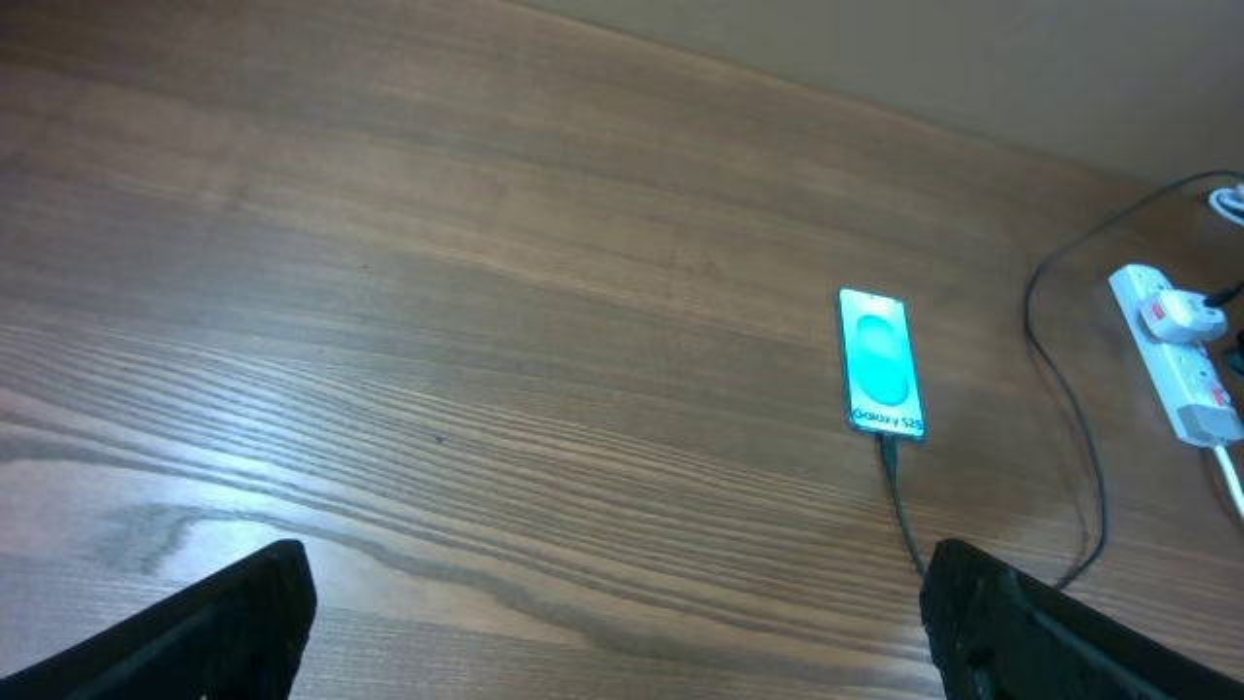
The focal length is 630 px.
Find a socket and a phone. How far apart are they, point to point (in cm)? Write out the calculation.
Socket: at (1194, 395), depth: about 60.3 cm
Phone: at (879, 356), depth: about 56.3 cm
Gap in the image plane: about 32.6 cm
Depth gap = 60.3 - 56.3 = 4.0 cm
Distance = sqrt(gap in the image plane^2 + depth gap^2) = sqrt(32.6^2 + 4.0^2) = 32.8 cm
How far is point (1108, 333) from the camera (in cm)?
65.7
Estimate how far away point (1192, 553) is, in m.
0.539
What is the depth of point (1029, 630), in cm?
7.2
